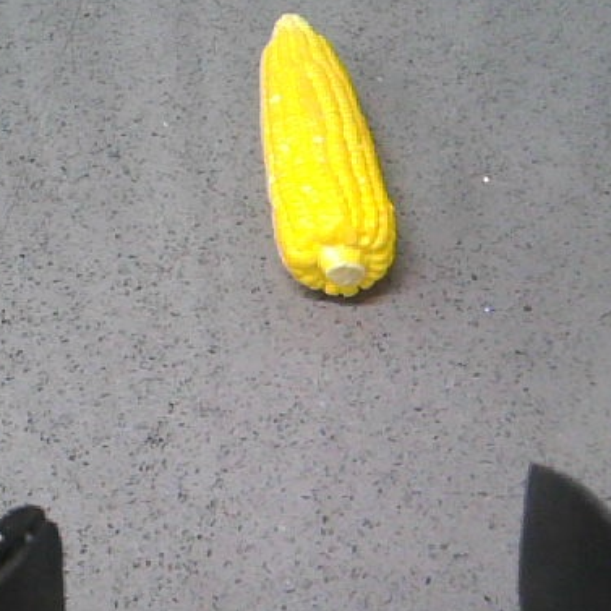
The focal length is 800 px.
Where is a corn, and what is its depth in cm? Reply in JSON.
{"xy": [328, 196], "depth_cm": 31.9}
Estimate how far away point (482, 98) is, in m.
0.43
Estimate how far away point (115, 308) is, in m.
0.34
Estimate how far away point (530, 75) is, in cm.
44.0
